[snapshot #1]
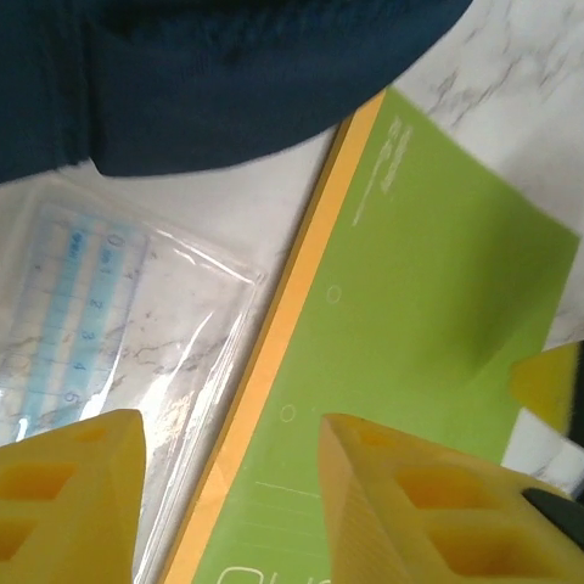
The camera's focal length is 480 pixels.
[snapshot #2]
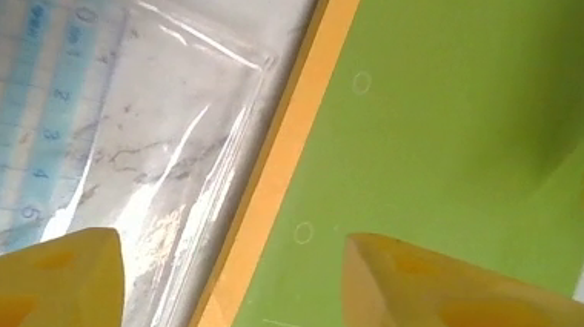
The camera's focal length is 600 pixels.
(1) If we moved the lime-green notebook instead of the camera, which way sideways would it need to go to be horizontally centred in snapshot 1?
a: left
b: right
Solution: a
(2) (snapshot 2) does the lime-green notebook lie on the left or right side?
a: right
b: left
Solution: a
